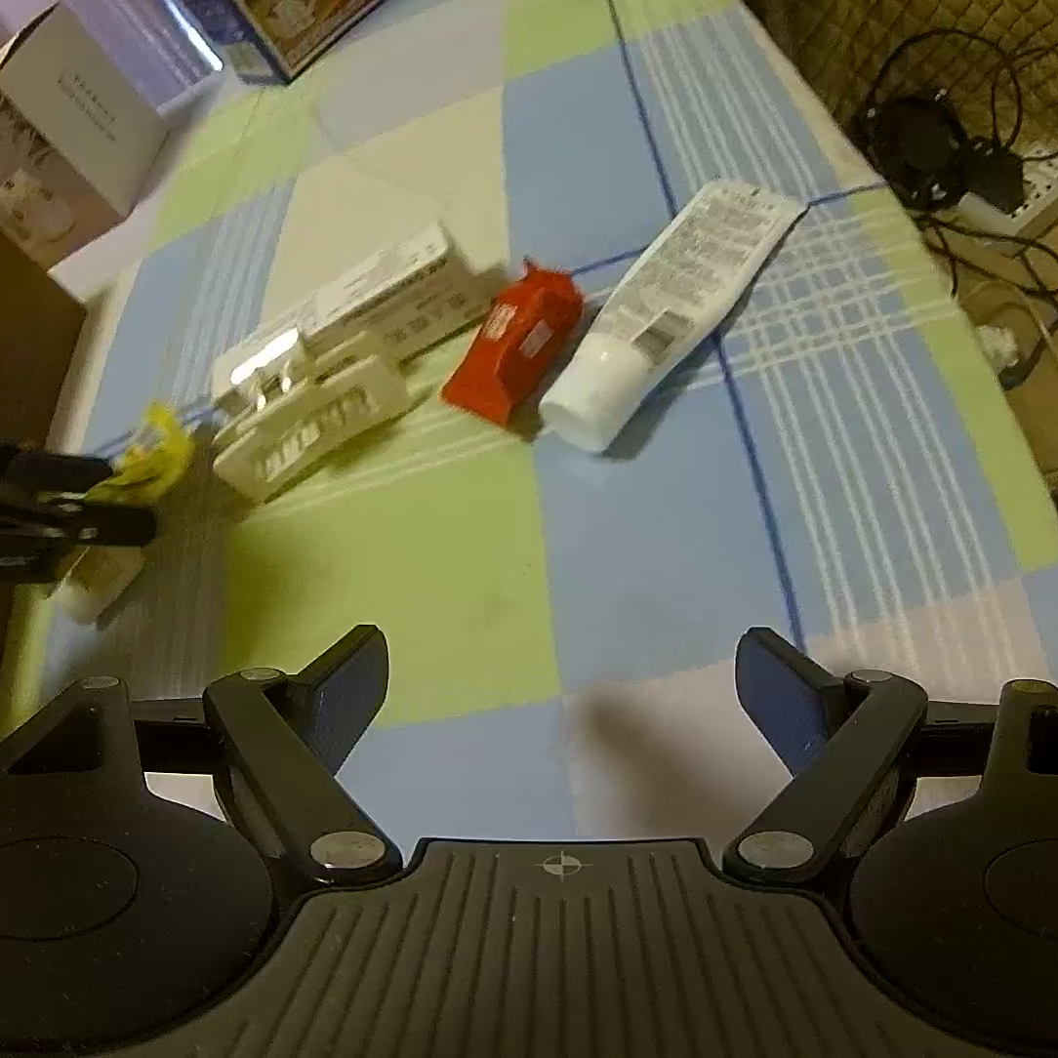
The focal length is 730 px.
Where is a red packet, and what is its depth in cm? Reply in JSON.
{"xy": [519, 350], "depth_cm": 26.8}
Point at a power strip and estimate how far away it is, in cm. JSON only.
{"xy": [1040, 183], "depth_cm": 56.8}
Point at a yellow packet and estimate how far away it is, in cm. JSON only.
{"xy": [152, 454], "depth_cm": 28.8}
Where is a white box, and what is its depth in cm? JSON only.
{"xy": [44, 131], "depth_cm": 41.3}
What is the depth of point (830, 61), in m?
0.58
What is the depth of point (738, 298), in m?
0.27
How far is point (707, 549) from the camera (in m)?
0.23
